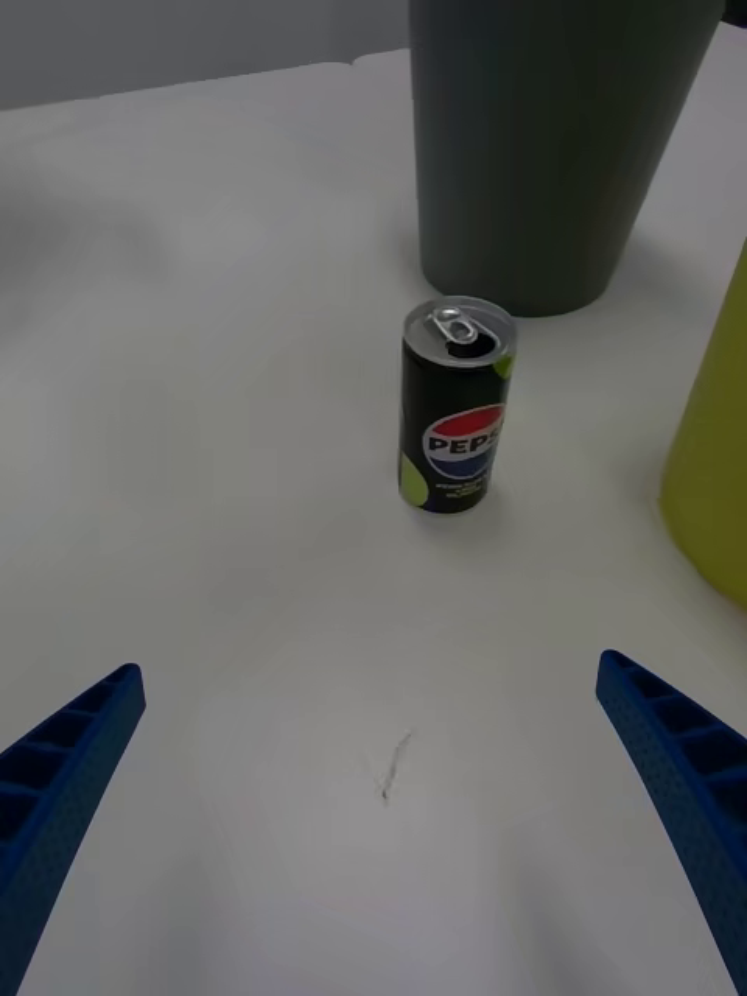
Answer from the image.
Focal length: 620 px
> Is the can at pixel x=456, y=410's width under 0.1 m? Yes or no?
yes
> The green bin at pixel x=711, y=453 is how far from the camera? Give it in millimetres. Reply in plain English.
The green bin at pixel x=711, y=453 lies at roughly 279 mm from the camera.
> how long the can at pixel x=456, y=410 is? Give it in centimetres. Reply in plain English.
The span of the can at pixel x=456, y=410 along its longest direction is 11.1 cm.
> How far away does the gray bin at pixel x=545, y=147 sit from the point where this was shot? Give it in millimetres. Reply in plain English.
The estimated depth of the gray bin at pixel x=545, y=147 from the camera is 358 mm.
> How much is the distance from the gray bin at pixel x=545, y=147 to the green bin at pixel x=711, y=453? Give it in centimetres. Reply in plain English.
Taking depth into account, the gray bin at pixel x=545, y=147 and the green bin at pixel x=711, y=453 are 21.1 cm apart.
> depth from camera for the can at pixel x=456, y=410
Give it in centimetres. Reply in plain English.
The z-distance from the camera to the can at pixel x=456, y=410 is 27.5 cm.
